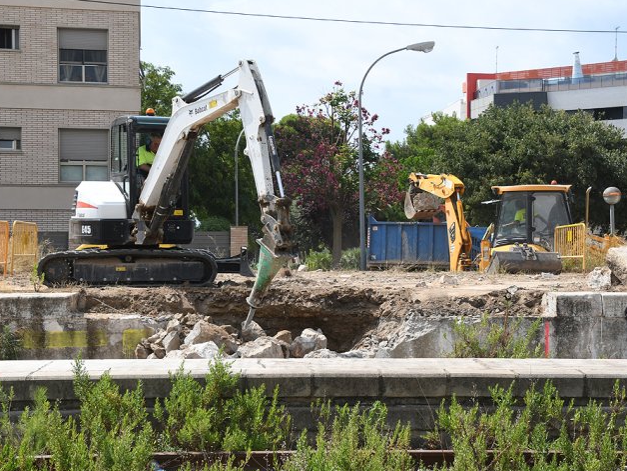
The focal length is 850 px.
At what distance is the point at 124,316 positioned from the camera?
11.7 m

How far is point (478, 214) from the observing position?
1524 inches

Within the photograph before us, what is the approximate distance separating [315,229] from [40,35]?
21947 millimetres

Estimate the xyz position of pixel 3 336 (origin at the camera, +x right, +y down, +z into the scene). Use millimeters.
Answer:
(-3989, 1298, 11058)

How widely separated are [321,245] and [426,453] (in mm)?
36290

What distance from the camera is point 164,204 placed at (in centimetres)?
1305

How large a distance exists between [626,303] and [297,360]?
5.48 m

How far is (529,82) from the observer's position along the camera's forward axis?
70.7 m

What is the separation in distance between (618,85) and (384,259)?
153 feet

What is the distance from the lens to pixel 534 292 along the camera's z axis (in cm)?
1139

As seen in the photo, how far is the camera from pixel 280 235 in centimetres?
1050

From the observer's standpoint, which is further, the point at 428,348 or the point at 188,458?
the point at 428,348

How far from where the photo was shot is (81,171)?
28.0 meters

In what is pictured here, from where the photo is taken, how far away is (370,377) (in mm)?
5949

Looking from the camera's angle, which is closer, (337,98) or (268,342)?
(268,342)

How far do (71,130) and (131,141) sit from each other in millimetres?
15312

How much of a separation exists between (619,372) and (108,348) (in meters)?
7.33

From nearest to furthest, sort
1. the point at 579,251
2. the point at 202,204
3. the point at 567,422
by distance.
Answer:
the point at 567,422 < the point at 579,251 < the point at 202,204

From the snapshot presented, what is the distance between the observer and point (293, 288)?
1287cm

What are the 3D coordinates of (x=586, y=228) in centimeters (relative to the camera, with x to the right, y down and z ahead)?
(597, -15, 1832)

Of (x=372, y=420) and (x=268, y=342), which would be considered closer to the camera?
(x=372, y=420)

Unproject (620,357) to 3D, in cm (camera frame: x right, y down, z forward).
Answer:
(381, 151, 1038)

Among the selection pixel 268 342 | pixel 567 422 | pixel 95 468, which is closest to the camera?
pixel 95 468
